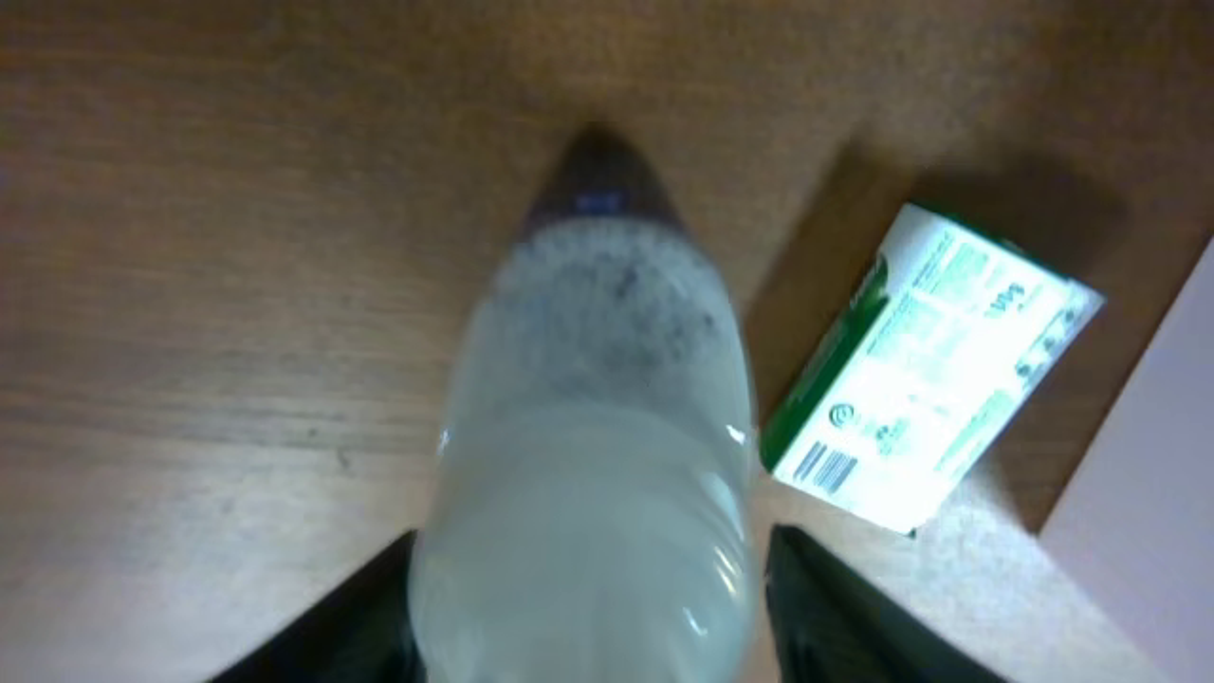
From one end to the other, the green-and-white carton at x=951, y=334 is roughly 87 millimeters.
To fit around the green-and-white carton at x=951, y=334, the fingers should spread 56 millimeters.
The scene depth at the green-and-white carton at x=951, y=334 is 164 millimeters.
